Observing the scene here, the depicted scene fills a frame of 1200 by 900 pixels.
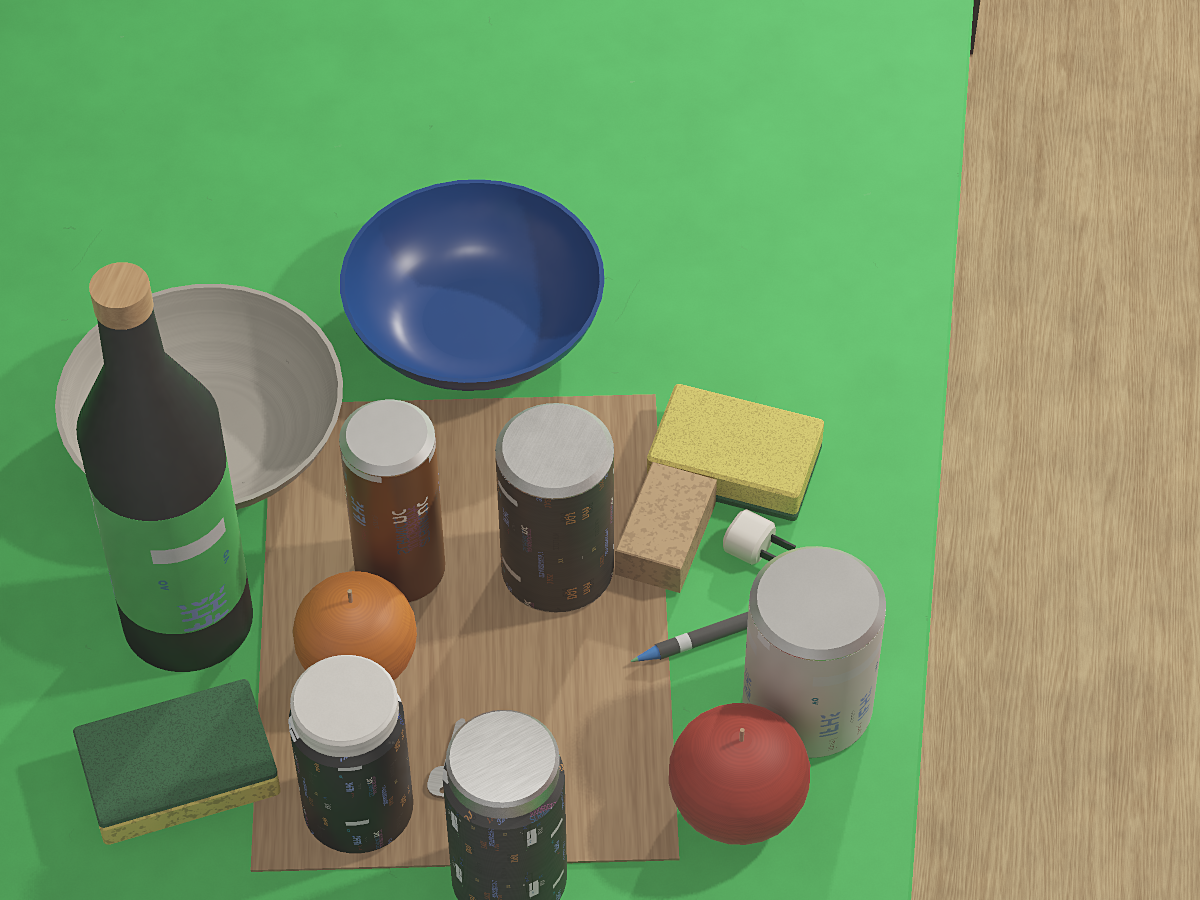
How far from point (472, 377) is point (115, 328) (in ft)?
1.212

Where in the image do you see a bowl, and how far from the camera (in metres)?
[472, 284], 1.875 metres

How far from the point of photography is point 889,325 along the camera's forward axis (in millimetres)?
1862

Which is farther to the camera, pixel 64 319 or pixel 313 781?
pixel 64 319

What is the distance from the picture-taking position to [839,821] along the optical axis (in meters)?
1.651

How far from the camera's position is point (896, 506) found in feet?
5.836

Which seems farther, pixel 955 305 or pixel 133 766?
pixel 955 305

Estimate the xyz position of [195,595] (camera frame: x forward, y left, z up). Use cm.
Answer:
(165.3, 22.5, -8.1)

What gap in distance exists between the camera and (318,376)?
180.3 cm

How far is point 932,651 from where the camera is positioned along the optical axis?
271.9 centimetres

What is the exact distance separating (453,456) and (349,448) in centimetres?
17.1

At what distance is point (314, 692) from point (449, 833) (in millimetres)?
102

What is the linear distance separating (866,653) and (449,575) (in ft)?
0.905

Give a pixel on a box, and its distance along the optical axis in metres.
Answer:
(665,527), 1.736 metres

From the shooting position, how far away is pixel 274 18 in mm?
2024

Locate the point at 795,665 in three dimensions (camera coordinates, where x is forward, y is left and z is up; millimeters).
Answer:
(1597, -105, -116)

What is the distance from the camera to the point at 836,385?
1.834 meters

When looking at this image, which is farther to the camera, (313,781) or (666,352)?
(666,352)

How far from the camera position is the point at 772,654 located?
1.602 m
